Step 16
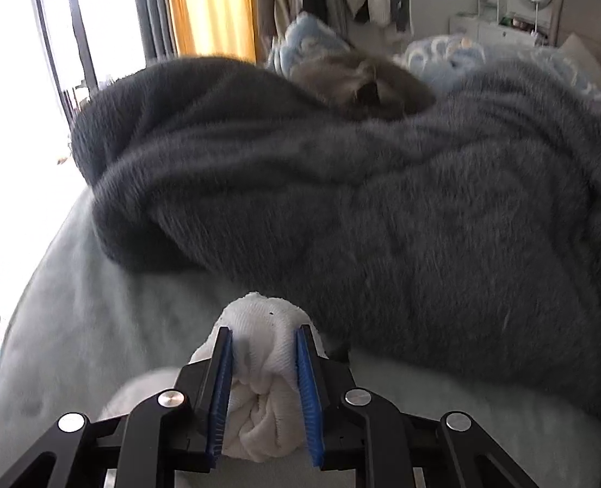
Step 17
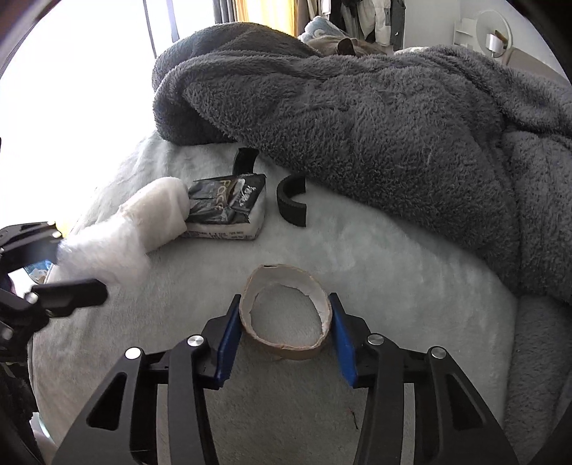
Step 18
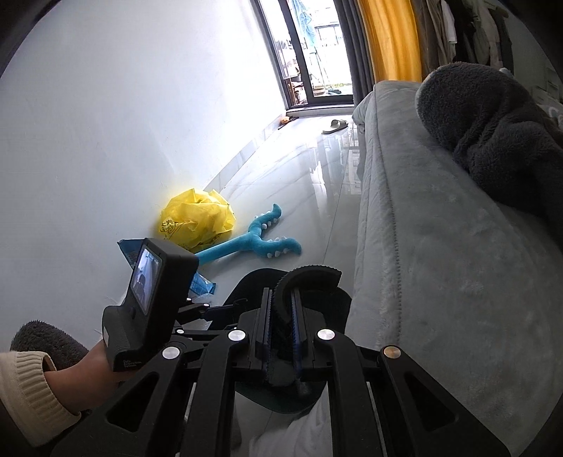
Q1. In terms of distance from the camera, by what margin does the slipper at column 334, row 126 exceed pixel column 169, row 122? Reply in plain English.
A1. Around 65.3 centimetres, I think.

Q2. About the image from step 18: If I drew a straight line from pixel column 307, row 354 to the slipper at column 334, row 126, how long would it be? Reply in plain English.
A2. About 171.6 centimetres.

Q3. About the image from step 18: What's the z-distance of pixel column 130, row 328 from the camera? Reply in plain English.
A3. The depth is 13.1 centimetres.

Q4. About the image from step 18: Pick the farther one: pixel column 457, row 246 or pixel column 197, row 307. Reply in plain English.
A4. pixel column 197, row 307

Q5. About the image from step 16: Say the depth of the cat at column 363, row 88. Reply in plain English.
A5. 33.3 centimetres from the camera.

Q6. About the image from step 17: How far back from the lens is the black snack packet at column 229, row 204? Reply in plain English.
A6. Approximately 15.7 centimetres.

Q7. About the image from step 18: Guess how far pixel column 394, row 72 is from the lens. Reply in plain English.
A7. Roughly 112.7 centimetres from the viewpoint.

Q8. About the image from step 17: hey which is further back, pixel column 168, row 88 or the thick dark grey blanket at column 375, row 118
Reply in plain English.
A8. It's pixel column 168, row 88.

